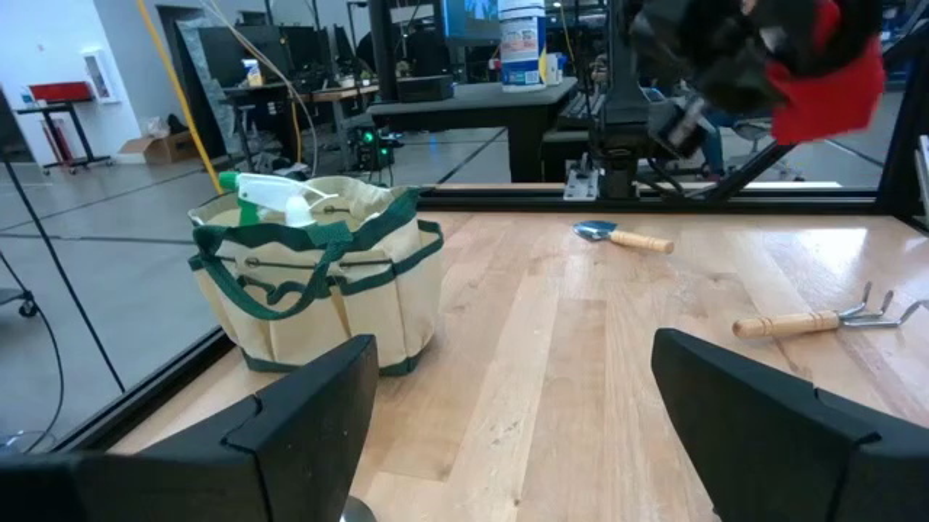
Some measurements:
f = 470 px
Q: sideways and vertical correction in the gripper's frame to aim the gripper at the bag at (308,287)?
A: 118mm to the left, then 66mm down.
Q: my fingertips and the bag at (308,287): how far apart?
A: 236mm.
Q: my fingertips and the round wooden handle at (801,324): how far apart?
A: 395mm.
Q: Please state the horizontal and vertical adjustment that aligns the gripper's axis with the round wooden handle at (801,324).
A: 271mm to the right, then 125mm down.
